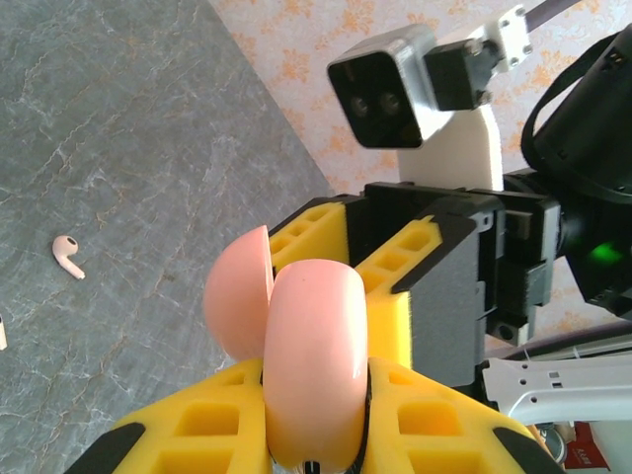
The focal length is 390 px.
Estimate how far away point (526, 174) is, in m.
0.207
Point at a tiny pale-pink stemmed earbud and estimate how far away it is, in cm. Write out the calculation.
Pixel: (64, 246)
Endpoints: (62, 235), (71, 274)
Apparent span = √((71 − 62)² + (274 − 235)²) = 40 px
Real span ≈ 2.8 cm
Distance = focal length × real span ÷ apparent span = 390 × 2.8 ÷ 40 = 27.3 cm
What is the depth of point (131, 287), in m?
0.306
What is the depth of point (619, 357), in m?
0.382
